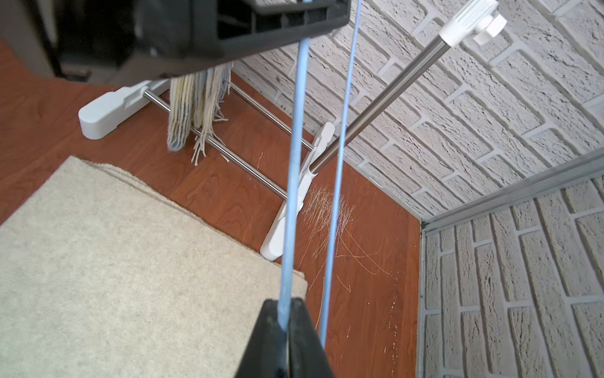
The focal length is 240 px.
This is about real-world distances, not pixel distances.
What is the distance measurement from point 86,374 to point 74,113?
0.378 metres

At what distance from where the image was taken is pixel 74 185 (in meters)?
0.339

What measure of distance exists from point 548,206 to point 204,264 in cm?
68.5

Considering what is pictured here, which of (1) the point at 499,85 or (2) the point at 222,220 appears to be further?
(1) the point at 499,85

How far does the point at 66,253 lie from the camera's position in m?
0.307

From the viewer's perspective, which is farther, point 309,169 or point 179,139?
point 309,169

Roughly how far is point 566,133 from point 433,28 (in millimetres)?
337

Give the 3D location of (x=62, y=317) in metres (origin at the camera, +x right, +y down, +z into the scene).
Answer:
(-0.297, 0.148, 0.285)

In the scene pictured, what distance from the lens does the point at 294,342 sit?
7.4 cm

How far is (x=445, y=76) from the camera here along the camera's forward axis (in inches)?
20.04

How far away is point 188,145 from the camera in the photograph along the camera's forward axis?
47.6 cm

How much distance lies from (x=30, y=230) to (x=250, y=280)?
312mm

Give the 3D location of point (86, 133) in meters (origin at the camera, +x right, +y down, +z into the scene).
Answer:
(-0.364, -0.087, 0.375)

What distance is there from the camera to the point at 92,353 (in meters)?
0.287

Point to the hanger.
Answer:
(295, 152)

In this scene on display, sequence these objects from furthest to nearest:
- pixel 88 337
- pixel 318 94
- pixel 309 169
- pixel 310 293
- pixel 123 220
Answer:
pixel 318 94
pixel 309 169
pixel 310 293
pixel 123 220
pixel 88 337

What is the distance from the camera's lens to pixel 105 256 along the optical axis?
1.073ft

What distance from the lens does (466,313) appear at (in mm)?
558
